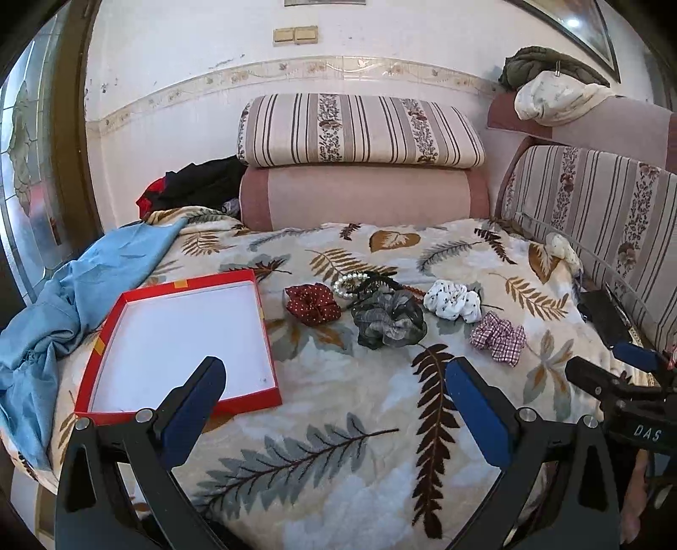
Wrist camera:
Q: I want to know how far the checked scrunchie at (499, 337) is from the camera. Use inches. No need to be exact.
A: Around 11 inches
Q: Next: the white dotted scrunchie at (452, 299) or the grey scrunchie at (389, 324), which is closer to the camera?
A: The grey scrunchie
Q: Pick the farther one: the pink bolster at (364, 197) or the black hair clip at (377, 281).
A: The pink bolster
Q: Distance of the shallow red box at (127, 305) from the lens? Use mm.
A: Around 359 millimetres
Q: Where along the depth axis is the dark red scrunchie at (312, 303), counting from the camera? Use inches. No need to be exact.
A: Around 14 inches
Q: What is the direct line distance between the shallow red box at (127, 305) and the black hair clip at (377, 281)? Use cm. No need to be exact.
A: Around 45 centimetres
